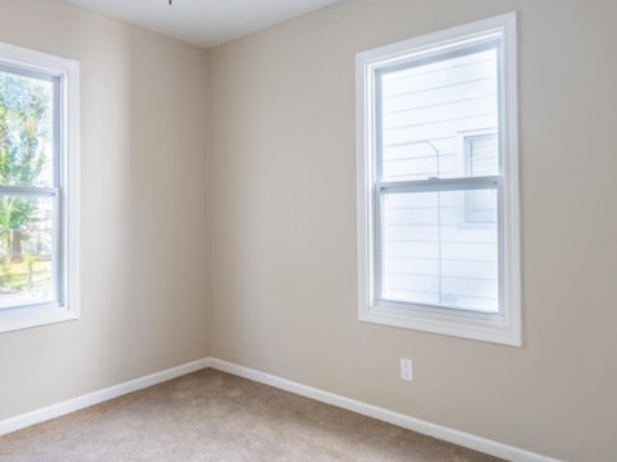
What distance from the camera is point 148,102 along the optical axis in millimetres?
3514

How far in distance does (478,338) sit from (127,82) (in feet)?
9.25

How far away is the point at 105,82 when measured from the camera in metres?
3.24

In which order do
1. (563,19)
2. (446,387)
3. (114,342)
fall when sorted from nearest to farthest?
(563,19) → (446,387) → (114,342)

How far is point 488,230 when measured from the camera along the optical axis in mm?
2690

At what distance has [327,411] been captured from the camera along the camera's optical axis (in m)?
3.17

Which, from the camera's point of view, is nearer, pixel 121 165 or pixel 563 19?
pixel 563 19

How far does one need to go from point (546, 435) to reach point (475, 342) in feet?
1.69

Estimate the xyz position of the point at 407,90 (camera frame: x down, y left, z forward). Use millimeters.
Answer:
(-858, -594, 2968)

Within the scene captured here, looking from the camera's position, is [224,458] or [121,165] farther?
[121,165]

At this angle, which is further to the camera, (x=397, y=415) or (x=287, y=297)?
(x=287, y=297)

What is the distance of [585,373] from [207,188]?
2.85 meters

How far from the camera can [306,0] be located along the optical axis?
123 inches

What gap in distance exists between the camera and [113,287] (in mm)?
3341

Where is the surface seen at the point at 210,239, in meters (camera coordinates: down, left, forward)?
(0.07, 0.82, 4.00)

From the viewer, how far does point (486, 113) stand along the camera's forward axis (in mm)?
2679

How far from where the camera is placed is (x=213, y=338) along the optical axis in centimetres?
401

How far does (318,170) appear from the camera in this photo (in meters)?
3.30

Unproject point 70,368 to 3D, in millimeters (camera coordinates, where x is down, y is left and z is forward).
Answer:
(888, 1542, 3082)

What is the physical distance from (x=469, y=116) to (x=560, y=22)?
600 millimetres

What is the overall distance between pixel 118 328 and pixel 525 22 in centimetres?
311

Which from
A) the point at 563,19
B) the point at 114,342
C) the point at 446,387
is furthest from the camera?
the point at 114,342

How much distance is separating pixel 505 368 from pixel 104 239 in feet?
8.48
